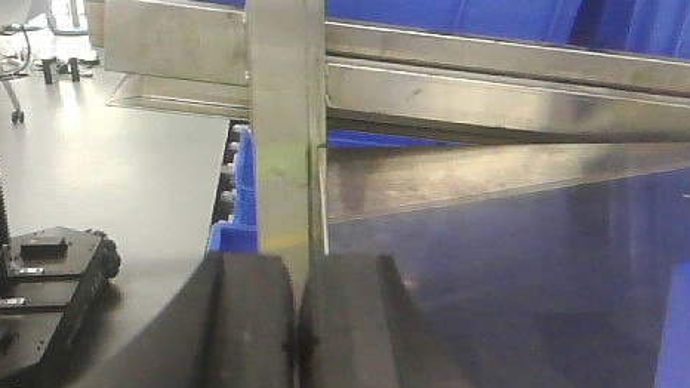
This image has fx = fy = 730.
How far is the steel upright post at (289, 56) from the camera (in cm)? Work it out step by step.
Actual size ≈ 6.0 cm
Endpoints: (248, 57), (325, 56)
Size in pixels = √((325 - 248)² + (57 - 56)²) = 77 px
Depth = focal length × actual size / size in pixels = 730 × 6.0 / 77 = 56.9 cm
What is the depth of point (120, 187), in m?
2.148
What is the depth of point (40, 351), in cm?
141.0
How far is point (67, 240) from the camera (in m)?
1.650
